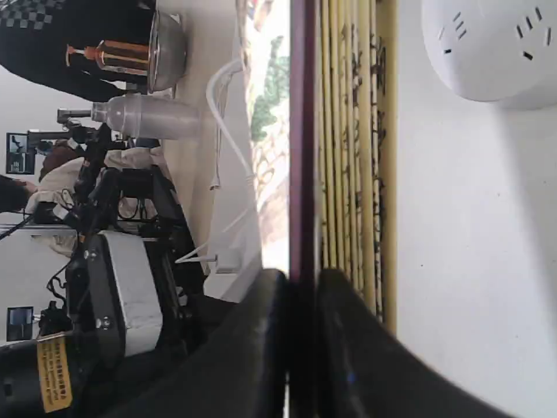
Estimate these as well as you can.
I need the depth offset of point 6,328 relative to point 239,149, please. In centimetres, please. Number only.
273.5
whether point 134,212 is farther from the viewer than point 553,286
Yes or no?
yes
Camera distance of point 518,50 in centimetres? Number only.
25.2
